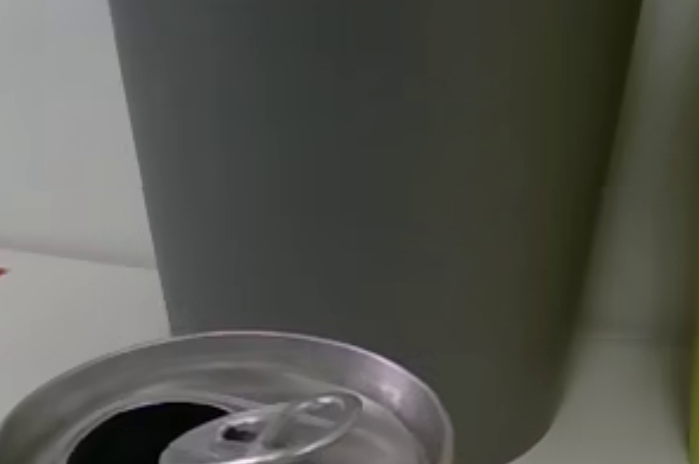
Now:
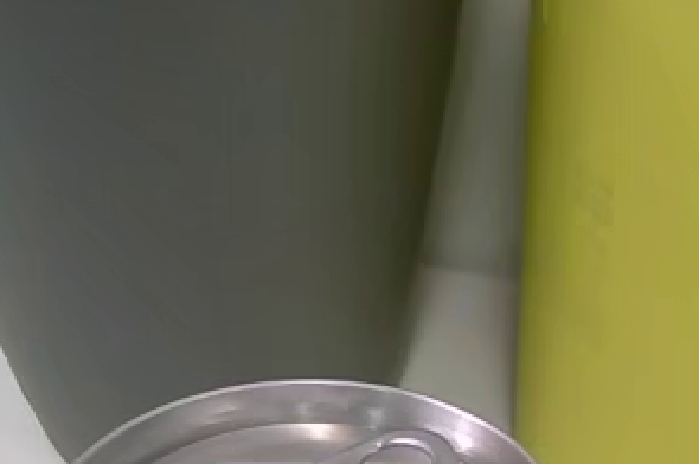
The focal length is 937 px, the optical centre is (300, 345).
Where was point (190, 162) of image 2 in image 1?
[412, 20]
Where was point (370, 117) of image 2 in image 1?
[573, 12]
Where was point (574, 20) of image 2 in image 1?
out of view
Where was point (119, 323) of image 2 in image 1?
[311, 222]
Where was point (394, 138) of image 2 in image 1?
[589, 51]
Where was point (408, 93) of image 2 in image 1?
[606, 5]
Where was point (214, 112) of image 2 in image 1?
out of view
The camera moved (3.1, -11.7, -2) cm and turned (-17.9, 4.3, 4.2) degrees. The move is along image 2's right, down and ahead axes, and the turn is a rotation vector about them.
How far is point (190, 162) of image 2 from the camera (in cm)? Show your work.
Same point in image 1: (412, 20)
Lens distortion: small
Without the rotation = (412, 20) rotated by (17.9, -4.3, -4.2) degrees = (314, -365)
Shift in y = -365 - 162 = -527 px
Pixels from centre = -365 - 345 = -710 px
Depth = (focal length · move down - pixels from centre · move ahead) / shift = (937 · (-11.7) - (-710) · (-2)) / (-527) = (-10962.9 - 1420) / (-527) = -12382.9 / (-527) = 23.5 cm
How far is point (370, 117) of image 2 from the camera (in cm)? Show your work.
Same point in image 1: (573, 12)
Lens distortion: small
Without the rotation = (573, 12) rotated by (17.9, -4.3, -4.2) degrees = (500, -383)
Shift in y = -383 - 117 = -500 px
Pixels from centre = -383 - 345 = -728 px
Depth = (focal length · move down - pixels from centre · move ahead) / shift = (937 · (-11.7) - (-728) · (-2)) / (-500) = (-10962.9 - 1456) / (-500) = -12418.9 / (-500) = 24.8 cm
